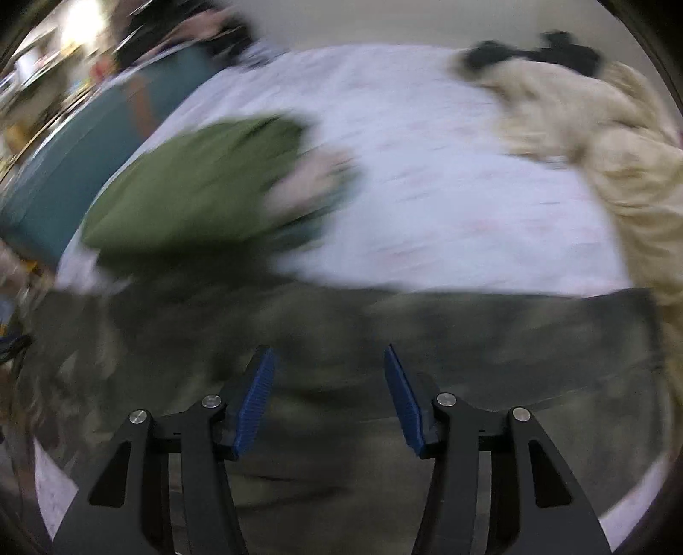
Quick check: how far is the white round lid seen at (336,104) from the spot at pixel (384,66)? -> This image doesn't seem to have a white round lid in it.
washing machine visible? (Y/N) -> N.
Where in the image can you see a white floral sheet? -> (427,171)
